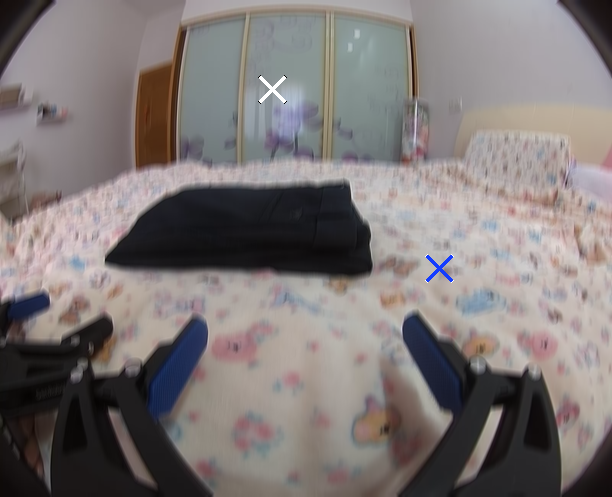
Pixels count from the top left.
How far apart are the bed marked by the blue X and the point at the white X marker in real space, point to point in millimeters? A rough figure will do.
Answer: 2380 mm
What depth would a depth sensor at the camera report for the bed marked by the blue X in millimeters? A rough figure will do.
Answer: 224 mm
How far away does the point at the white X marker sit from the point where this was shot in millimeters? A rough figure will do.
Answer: 1938 mm
